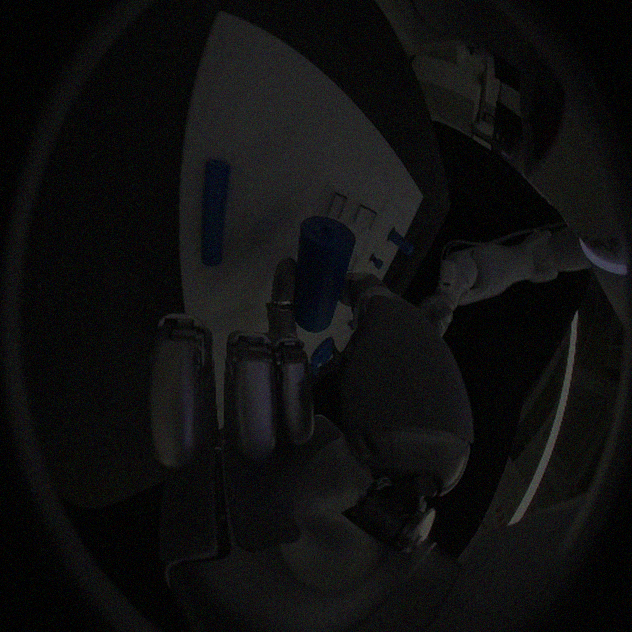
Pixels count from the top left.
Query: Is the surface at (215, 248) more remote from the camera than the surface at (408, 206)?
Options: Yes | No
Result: No
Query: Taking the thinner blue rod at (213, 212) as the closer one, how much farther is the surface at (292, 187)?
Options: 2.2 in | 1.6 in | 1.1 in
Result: 1.6 in
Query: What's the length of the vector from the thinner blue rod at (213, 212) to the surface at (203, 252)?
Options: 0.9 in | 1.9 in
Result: 0.9 in
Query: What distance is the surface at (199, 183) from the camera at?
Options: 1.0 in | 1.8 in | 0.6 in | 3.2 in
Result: 3.2 in
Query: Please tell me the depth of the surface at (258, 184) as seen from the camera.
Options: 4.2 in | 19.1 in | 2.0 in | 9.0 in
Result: 4.2 in
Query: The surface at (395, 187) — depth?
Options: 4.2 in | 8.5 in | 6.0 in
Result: 8.5 in
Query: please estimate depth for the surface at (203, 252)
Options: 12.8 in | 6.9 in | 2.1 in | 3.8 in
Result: 3.8 in
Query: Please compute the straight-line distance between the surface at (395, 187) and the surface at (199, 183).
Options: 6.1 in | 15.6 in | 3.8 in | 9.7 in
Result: 9.7 in
